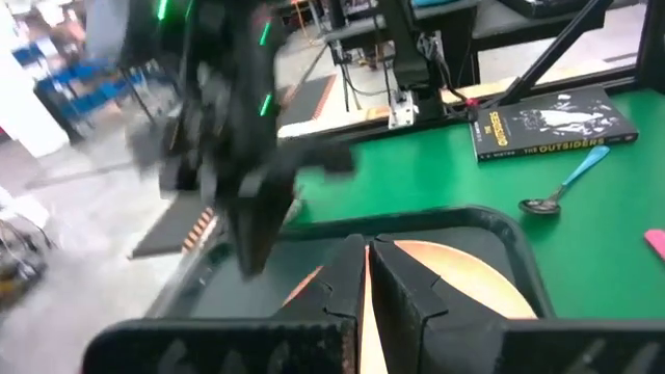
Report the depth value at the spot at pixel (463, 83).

The picture puts the spot at pixel (463, 83) at a depth of 113.9 cm.

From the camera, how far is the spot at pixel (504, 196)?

The spot at pixel (504, 196) appears at a camera distance of 49.2 cm.

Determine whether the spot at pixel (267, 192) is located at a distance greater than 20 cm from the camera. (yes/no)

yes

